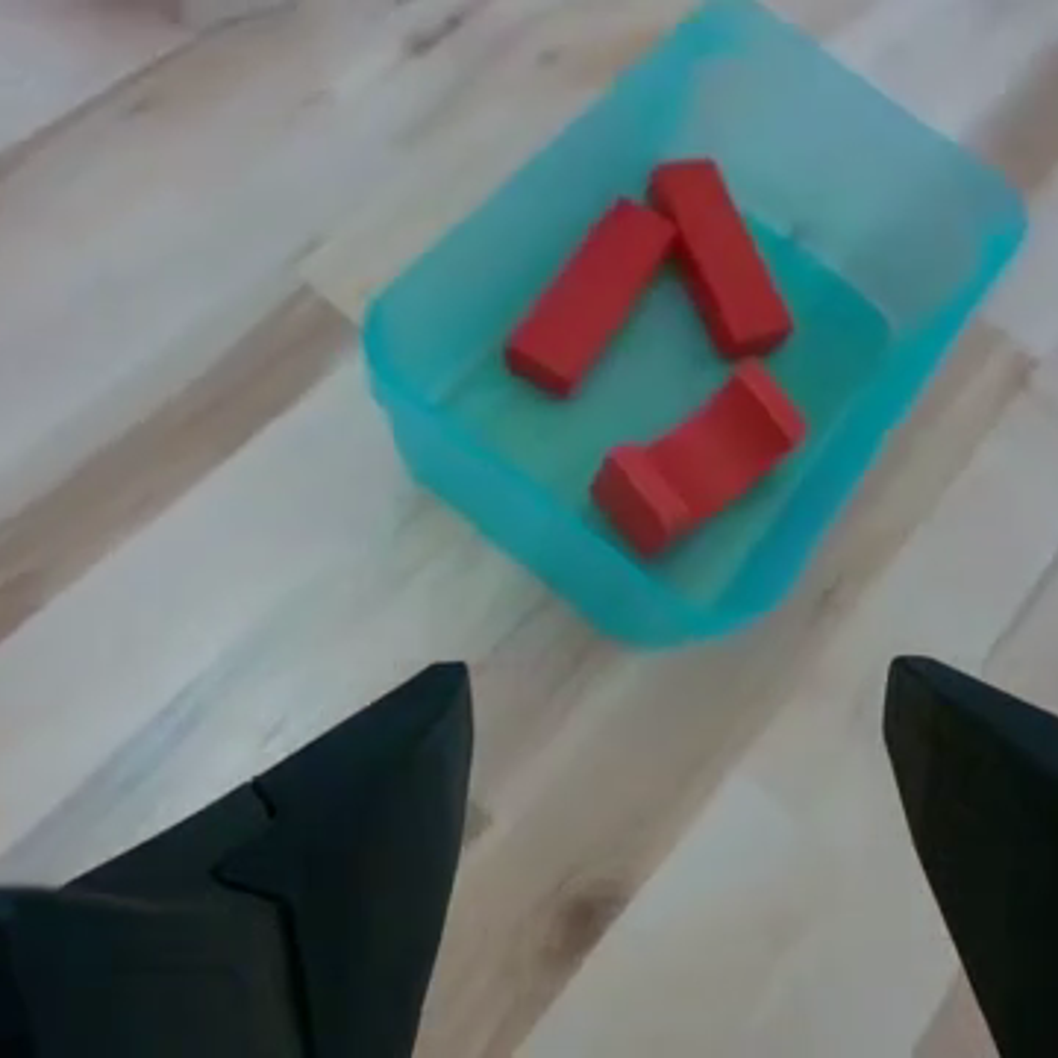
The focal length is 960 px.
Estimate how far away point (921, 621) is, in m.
0.315
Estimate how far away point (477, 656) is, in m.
0.281
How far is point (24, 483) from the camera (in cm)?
27.3
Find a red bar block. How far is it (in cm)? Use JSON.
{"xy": [677, 480], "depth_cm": 30.0}
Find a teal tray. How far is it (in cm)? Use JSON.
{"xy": [886, 218], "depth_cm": 33.2}
